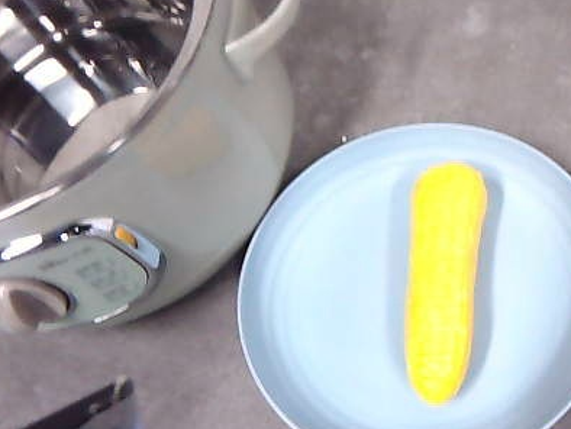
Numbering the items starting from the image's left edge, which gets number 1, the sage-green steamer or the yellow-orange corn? the sage-green steamer
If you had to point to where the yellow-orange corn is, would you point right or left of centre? right
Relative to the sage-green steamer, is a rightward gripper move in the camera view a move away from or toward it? away from
